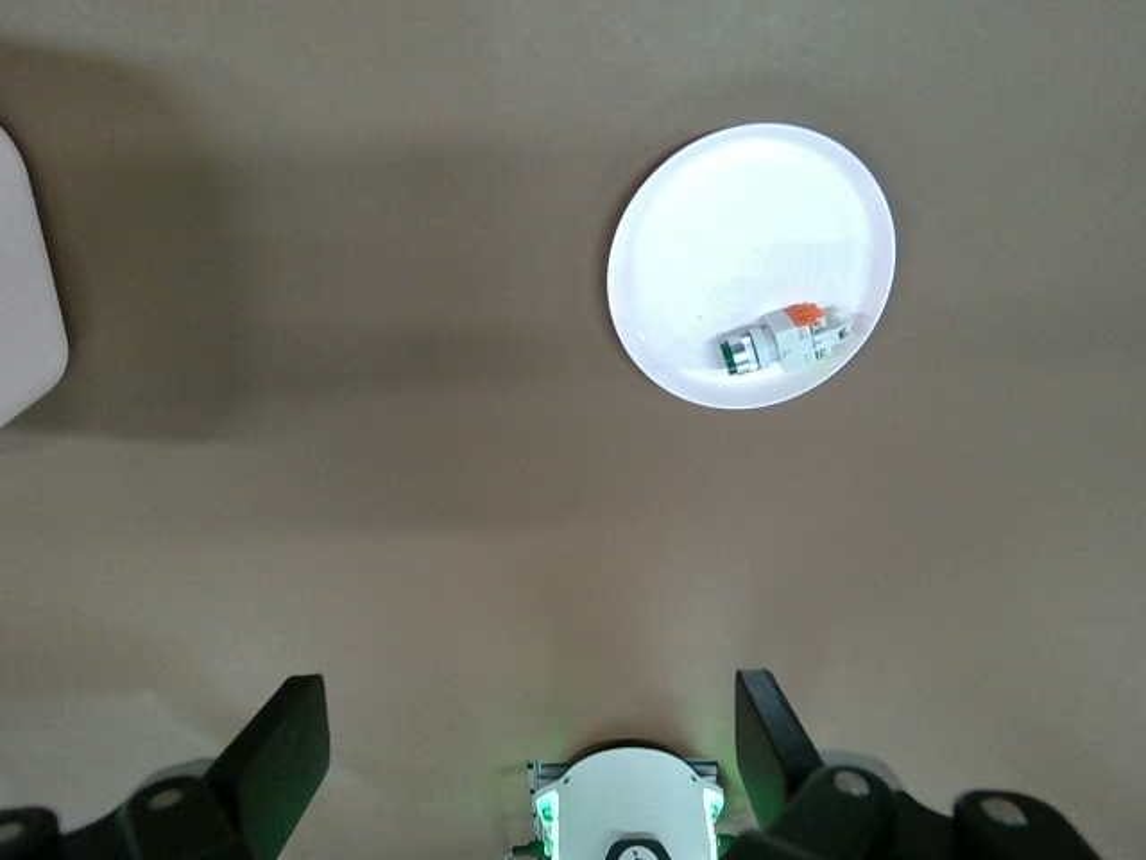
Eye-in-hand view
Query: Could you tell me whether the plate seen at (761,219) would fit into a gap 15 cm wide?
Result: No
